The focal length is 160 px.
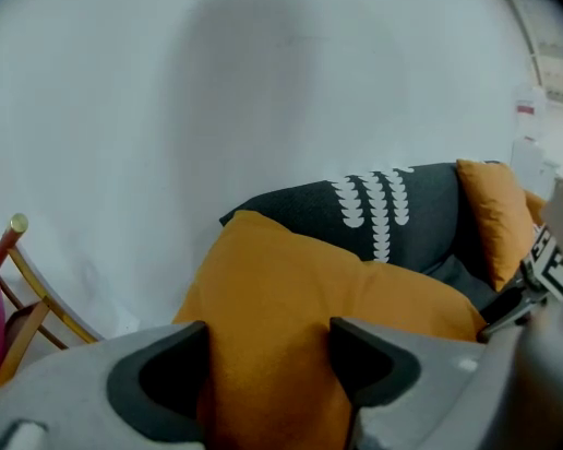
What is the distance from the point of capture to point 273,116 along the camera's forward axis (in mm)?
269

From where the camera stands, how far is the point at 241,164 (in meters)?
0.29

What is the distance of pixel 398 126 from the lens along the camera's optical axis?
1.098 feet

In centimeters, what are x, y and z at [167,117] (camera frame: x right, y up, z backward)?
(-18.4, 18.5, -21.8)

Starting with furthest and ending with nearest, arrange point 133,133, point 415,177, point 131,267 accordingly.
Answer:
point 415,177, point 131,267, point 133,133

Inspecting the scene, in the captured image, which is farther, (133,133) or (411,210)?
(411,210)

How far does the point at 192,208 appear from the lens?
28.7 cm

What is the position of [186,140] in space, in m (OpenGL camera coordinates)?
(-0.159, 0.148, -0.243)

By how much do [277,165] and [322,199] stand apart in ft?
0.34

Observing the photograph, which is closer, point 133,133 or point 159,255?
point 133,133

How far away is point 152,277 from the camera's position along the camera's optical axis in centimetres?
30.5

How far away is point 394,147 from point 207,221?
0.46 m

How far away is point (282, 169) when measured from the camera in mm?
308

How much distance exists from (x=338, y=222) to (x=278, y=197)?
0.390ft

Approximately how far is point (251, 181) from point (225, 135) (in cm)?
9.3

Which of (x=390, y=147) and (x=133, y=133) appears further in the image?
(x=390, y=147)

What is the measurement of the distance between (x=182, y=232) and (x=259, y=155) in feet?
0.68

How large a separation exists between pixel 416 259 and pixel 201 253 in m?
0.53

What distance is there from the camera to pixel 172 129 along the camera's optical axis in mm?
229

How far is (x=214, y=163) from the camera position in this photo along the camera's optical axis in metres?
0.27

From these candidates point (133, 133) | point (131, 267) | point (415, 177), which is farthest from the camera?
point (415, 177)

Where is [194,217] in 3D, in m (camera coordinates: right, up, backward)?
(-0.166, 0.016, -0.294)

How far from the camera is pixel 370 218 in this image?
1.020 ft
